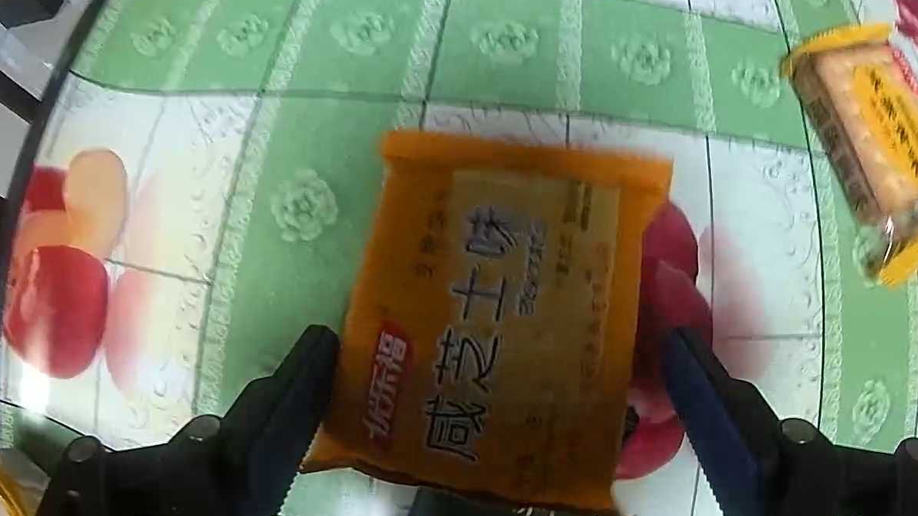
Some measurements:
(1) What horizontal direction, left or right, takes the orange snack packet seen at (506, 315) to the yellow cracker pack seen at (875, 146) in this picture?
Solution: Right.
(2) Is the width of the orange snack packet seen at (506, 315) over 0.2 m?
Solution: No.
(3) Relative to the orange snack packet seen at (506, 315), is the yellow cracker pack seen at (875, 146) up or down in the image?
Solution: Up.
